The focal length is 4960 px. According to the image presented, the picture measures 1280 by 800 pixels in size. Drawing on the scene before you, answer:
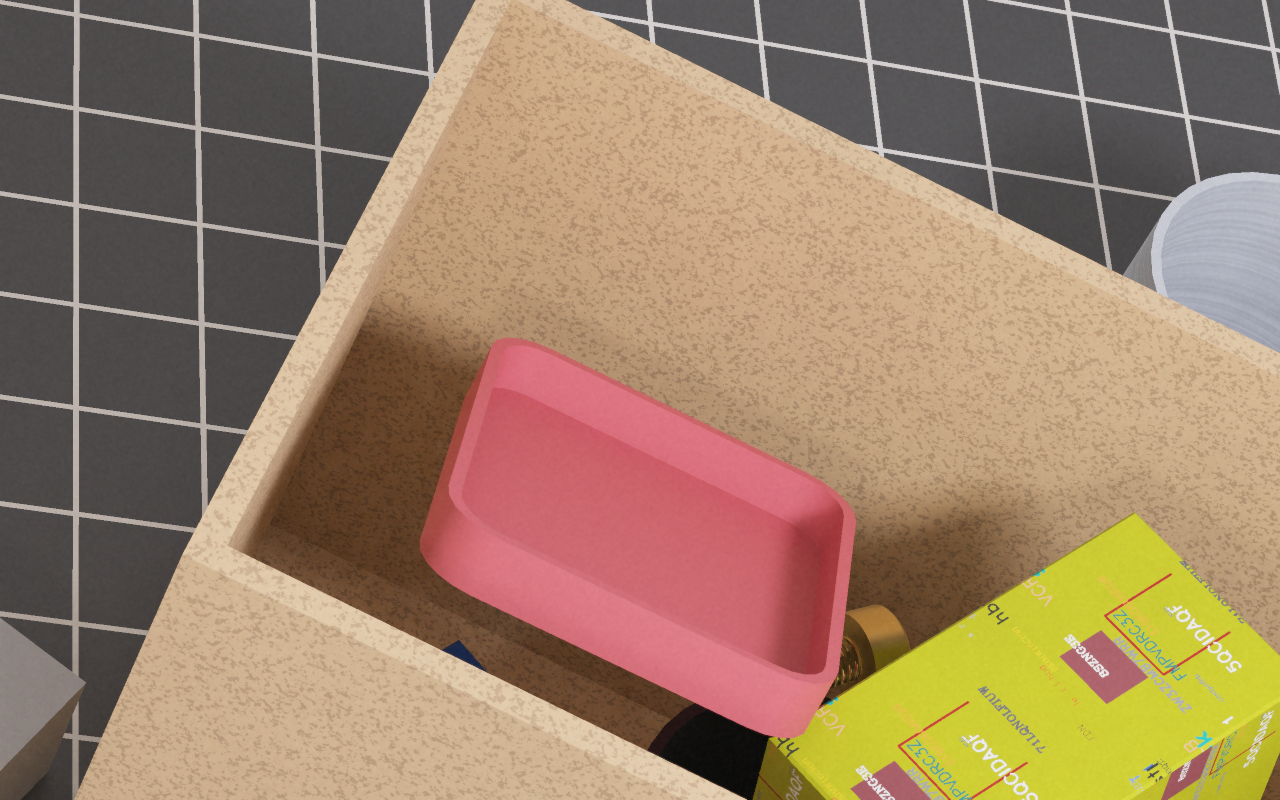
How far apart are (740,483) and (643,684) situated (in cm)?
13.7

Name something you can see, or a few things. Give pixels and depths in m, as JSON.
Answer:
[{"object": "tray", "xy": [644, 538], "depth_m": 1.161}]

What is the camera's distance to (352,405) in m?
1.286

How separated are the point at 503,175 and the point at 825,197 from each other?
83 millimetres

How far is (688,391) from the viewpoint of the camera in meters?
1.242

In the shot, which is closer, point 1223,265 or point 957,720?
point 957,720

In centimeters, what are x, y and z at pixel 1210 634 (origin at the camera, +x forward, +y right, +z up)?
(115.3, 13.3, -5.5)

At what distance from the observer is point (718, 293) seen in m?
1.215

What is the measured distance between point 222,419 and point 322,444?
0.058m

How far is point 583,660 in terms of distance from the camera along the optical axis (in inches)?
52.27

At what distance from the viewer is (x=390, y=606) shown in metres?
1.325

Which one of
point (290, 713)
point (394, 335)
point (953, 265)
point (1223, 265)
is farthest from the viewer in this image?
point (1223, 265)

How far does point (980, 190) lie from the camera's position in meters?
1.496

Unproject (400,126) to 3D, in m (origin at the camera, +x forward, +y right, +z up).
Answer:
(1.435, -0.069, 0.079)

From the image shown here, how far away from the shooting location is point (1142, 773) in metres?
1.126

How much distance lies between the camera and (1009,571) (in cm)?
125.1

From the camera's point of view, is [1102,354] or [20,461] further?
[20,461]

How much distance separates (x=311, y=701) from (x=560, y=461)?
0.137 metres
